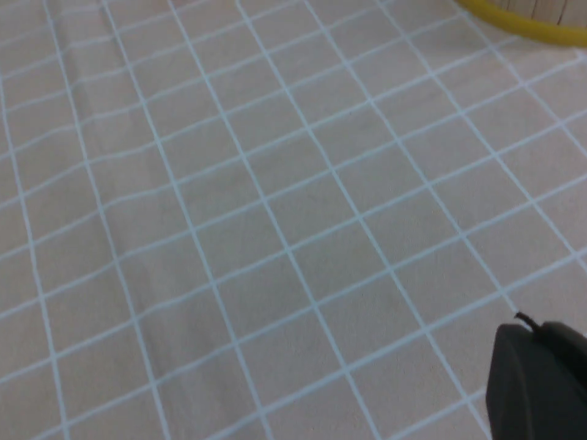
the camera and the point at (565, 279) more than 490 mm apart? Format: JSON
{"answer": false}
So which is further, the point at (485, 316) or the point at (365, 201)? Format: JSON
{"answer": "point at (365, 201)"}
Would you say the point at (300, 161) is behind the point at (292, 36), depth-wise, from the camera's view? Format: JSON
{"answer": false}
